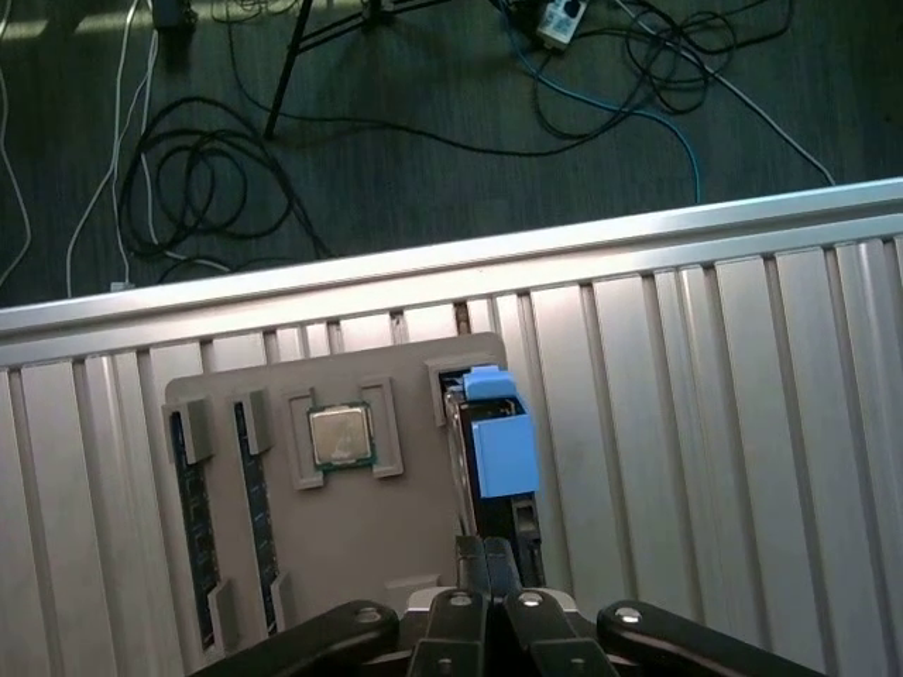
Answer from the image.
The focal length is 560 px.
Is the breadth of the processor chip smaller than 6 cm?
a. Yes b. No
a
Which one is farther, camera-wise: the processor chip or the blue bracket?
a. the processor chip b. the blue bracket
a
